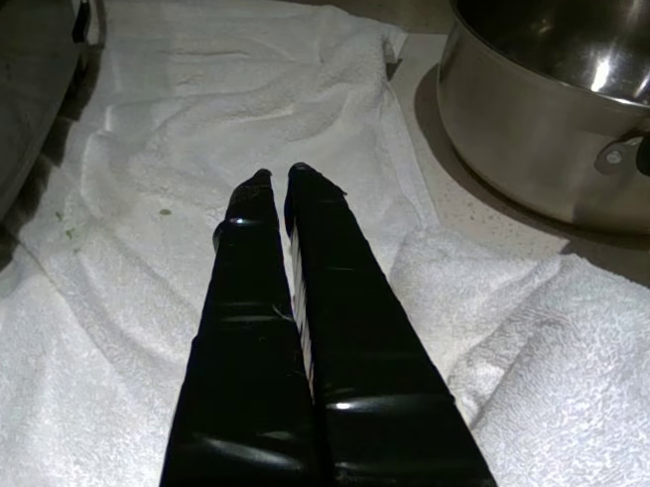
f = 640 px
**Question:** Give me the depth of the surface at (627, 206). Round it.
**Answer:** 17 inches

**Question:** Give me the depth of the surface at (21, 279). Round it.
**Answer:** 15 inches

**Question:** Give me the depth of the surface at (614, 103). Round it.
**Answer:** 15 inches

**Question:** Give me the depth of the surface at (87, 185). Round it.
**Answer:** 17 inches

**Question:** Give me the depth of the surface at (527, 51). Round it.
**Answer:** 21 inches

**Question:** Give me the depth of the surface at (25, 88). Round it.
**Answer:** 14 inches

